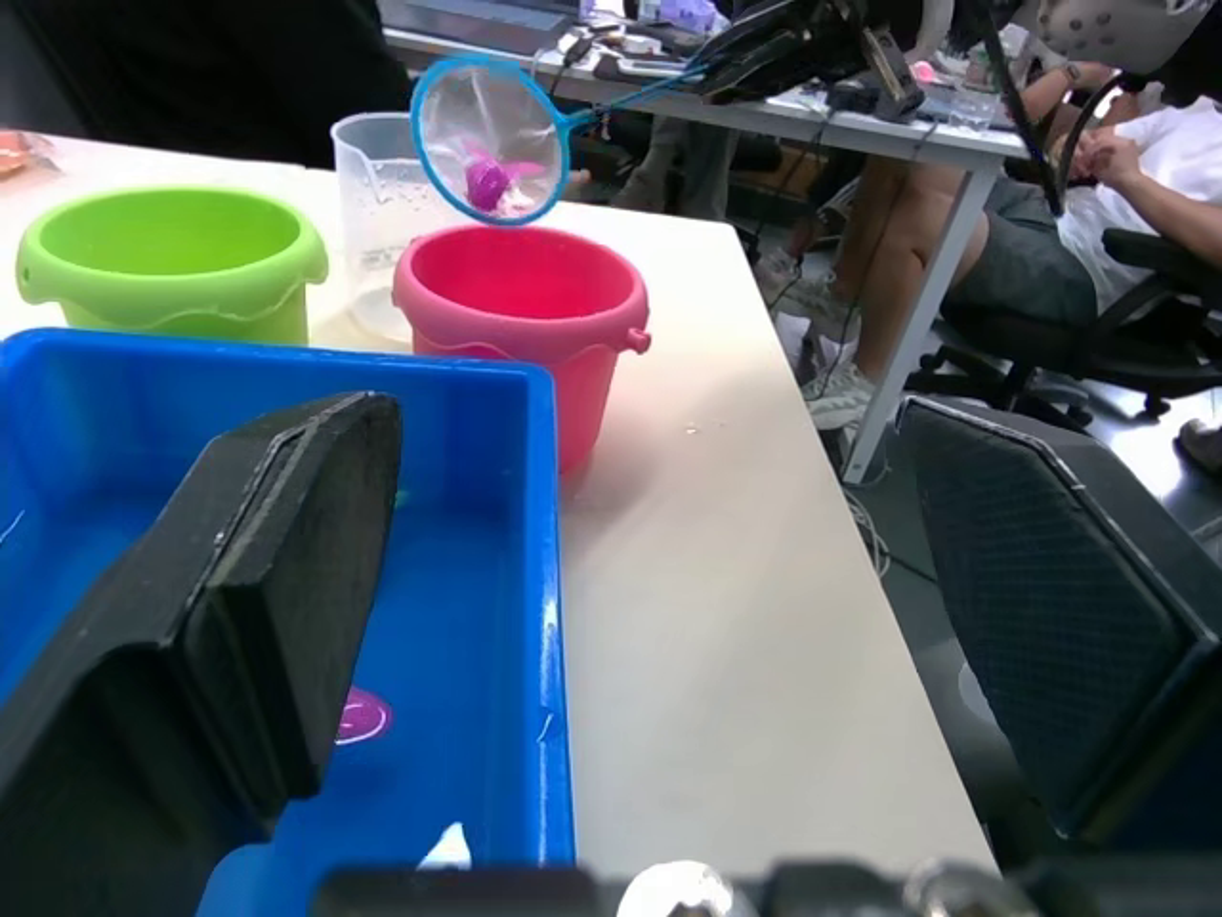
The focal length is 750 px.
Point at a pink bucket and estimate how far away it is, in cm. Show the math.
Position in the image: (545, 297)
Opposite edges: (434, 235), (610, 378)
Size in pixels = sqrt((610 - 434)^2 + (378 - 235)^2) = 227 px
Physical size ≈ 11.1 cm
Depth = focal length * physical size / size in pixels = 750 * 11.1 / 227 = 36.7 cm
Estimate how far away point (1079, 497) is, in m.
0.066
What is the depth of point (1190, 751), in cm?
5.7
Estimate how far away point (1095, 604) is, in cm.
6.3
